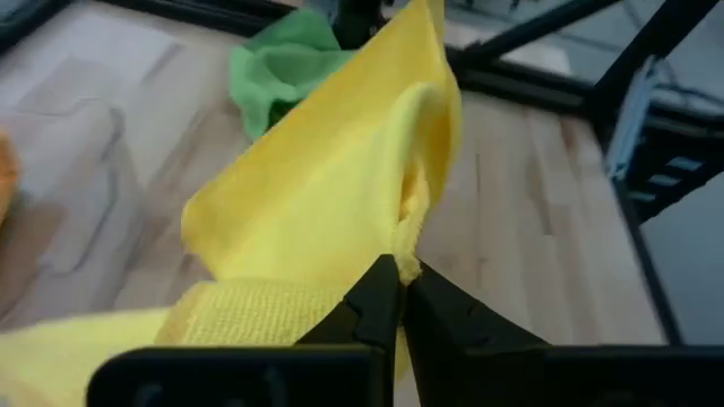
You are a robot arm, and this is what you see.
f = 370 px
* **more distant: the surface at (144, 278) or the surface at (156, 50):** the surface at (156, 50)
* **the surface at (311, 146) z distance from camera:** 21.0 centimeters
* **depth at the surface at (644, 171):** 56.9 centimeters
* **greater camera distance (the surface at (63, 20), the surface at (175, 274)):** the surface at (63, 20)
* **range to the surface at (175, 118):** 38.3 centimeters
